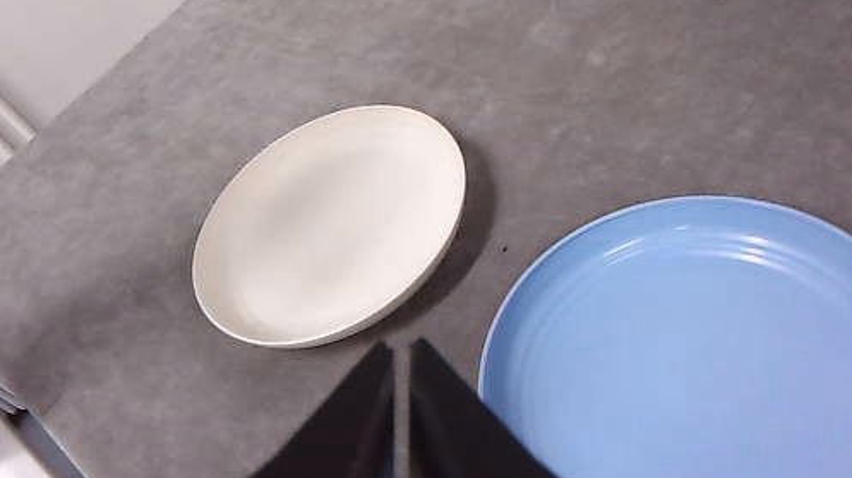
How far away along the pointing direction is the blue plate located at x=714, y=362 from the gripper fingertips?
0.21 meters.
How far does the hand need to go straight ahead to be even with the white plate located at x=340, y=216?
0.39 meters.
Quick one: is the blue plate located at x=714, y=362 leftward of the tool tip?
No.
What's the sideways correction so the jaws line up with the white plate located at x=340, y=216?
Left: 0.04 meters.
